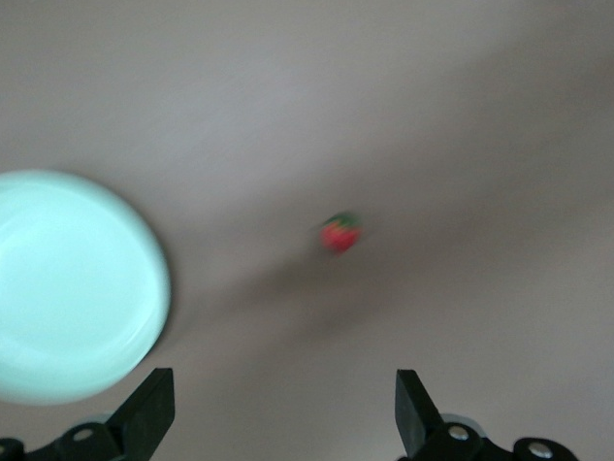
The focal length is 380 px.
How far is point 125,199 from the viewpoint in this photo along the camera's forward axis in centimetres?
33.6

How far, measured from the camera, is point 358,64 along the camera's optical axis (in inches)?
13.16

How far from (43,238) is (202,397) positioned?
211 mm

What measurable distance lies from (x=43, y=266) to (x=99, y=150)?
0.116 meters

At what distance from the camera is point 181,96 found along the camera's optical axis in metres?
0.325

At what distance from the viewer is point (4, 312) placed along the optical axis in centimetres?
33.8

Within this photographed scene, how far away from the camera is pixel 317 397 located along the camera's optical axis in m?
0.388

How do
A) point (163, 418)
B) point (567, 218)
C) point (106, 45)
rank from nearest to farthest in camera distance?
point (163, 418) < point (106, 45) < point (567, 218)

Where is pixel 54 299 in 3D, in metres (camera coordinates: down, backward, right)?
(0.063, -0.341, -0.230)

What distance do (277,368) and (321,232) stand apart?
0.146 metres

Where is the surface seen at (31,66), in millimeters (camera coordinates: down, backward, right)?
(-135, -311, -227)

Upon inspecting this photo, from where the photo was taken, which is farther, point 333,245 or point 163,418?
point 333,245

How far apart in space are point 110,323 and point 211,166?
175 mm

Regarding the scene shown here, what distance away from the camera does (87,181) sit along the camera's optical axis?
330 millimetres

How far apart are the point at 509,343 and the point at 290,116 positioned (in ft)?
1.078

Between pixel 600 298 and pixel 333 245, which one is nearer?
pixel 333 245

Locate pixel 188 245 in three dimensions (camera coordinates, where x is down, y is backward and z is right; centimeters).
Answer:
(1.4, -34.8, -10.9)

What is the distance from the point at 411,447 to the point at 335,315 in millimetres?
252

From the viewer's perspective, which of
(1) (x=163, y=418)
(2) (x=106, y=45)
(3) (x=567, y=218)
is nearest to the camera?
(1) (x=163, y=418)

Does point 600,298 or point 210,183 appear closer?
point 210,183

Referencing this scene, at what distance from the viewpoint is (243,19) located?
31.9 centimetres

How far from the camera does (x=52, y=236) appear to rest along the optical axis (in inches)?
13.04

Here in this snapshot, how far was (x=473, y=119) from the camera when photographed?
35.3 centimetres
